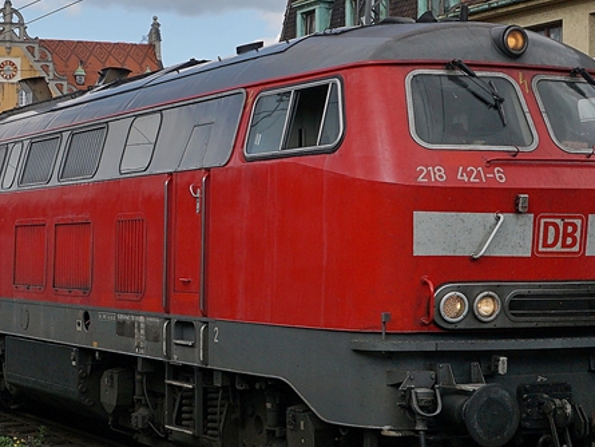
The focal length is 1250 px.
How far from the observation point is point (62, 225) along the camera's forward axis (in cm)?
1260

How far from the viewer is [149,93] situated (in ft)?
37.8

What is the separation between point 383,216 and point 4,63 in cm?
6782

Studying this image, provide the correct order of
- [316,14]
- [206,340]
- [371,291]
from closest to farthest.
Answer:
[371,291] < [206,340] < [316,14]

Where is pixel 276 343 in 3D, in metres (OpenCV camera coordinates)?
(-0.16, 0.87, 9.20)

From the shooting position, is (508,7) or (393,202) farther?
(508,7)

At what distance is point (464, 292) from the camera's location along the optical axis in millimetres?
8684

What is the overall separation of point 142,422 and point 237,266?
2434mm

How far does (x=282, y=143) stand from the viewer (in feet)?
30.7

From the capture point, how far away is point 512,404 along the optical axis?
8370 millimetres

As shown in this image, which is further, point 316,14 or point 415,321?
point 316,14

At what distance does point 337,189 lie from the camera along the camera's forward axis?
28.6 ft

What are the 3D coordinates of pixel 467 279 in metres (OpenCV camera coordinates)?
(1.12, 0.37, 8.72)

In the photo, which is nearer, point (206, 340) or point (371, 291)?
point (371, 291)

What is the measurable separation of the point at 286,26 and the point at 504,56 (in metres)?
26.0

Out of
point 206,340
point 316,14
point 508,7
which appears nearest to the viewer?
point 206,340

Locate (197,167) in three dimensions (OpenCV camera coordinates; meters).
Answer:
(-0.82, -0.45, 10.26)

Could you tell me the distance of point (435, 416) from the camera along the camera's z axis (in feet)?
27.5

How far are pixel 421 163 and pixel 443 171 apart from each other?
0.16 metres

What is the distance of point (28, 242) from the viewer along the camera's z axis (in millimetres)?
13406

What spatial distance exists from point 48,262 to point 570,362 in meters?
5.86

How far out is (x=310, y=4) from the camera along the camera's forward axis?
32.8 metres

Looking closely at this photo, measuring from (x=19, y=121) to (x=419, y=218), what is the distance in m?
7.54
